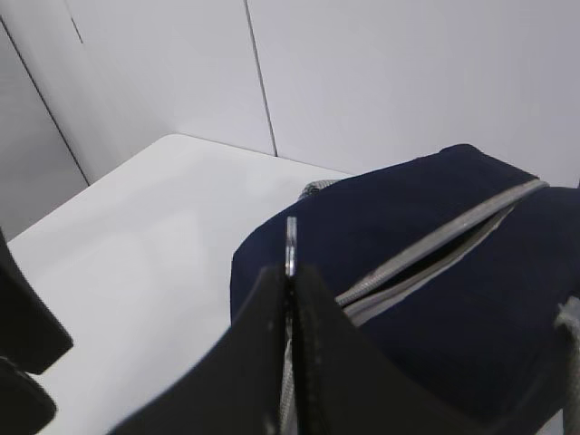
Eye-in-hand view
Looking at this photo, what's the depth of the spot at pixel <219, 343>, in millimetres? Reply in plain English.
The spot at pixel <219, 343> is at a depth of 81 millimetres.
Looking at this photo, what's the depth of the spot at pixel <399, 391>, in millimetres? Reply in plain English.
The spot at pixel <399, 391> is at a depth of 66 millimetres.
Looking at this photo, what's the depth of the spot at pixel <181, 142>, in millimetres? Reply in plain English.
The spot at pixel <181, 142> is at a depth of 796 millimetres.
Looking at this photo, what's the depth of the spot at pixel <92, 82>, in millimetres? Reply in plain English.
The spot at pixel <92, 82> is at a depth of 862 millimetres.
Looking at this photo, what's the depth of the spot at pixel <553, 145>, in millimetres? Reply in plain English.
The spot at pixel <553, 145> is at a depth of 485 millimetres.
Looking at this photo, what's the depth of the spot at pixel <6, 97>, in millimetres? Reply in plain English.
The spot at pixel <6, 97> is at a depth of 915 millimetres.
